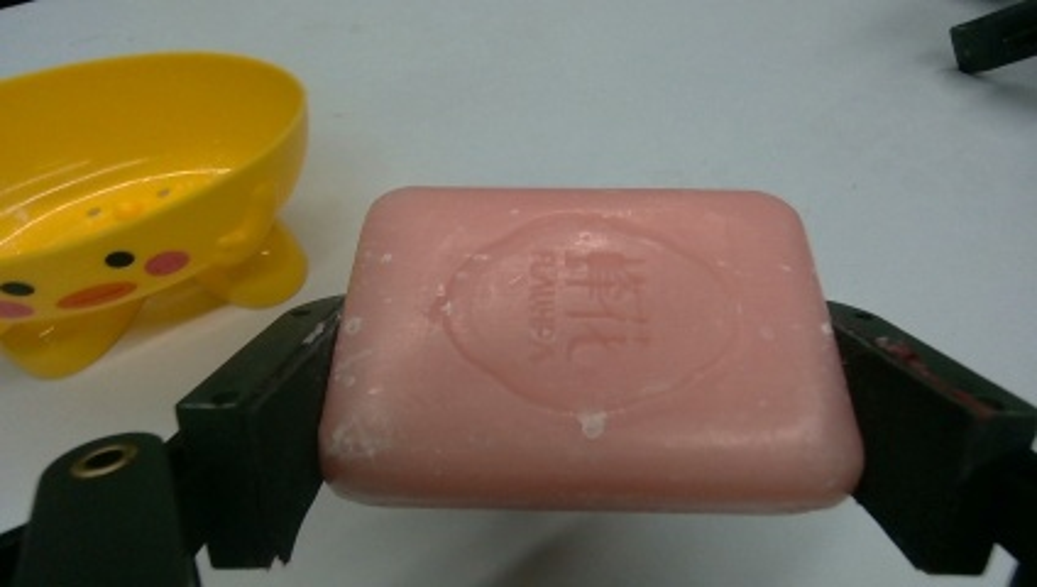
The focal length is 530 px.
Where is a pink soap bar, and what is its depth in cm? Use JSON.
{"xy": [588, 358], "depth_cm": 7.4}
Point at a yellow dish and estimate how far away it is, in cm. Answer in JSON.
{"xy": [152, 140], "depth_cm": 16.8}
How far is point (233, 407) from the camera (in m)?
0.06
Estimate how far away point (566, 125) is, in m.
0.23
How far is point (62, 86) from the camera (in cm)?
15.5
